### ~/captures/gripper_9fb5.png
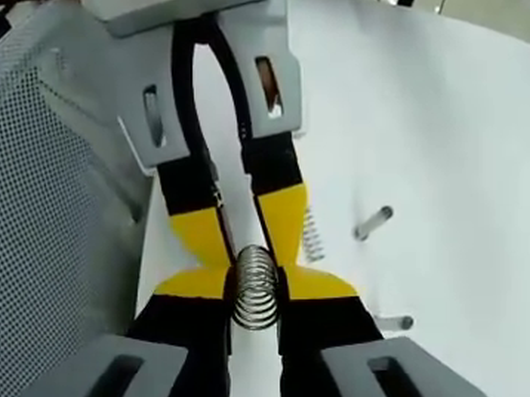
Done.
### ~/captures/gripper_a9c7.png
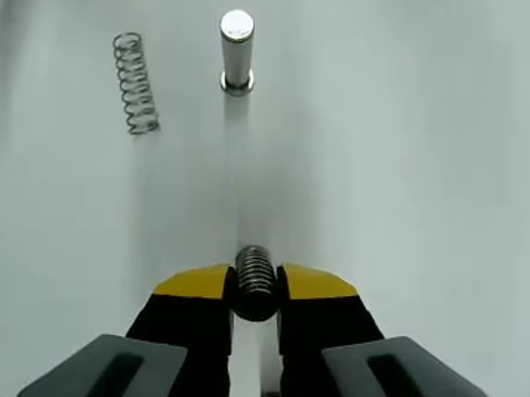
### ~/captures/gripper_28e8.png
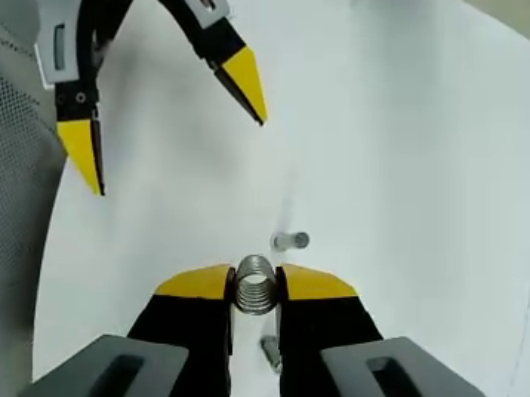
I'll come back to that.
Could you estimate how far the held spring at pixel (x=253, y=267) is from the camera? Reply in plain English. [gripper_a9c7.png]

It's roughly 0.128 metres from the lens.

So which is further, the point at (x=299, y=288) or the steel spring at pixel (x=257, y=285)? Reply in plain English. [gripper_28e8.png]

The steel spring at pixel (x=257, y=285) lies farther out.

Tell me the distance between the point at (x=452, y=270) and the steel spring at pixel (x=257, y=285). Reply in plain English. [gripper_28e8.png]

About 0.269 metres, straight-line.

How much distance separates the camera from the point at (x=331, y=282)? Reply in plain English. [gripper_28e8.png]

0.100 metres, roughly.

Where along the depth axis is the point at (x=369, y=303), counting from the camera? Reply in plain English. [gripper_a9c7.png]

It's about 0.156 metres away.

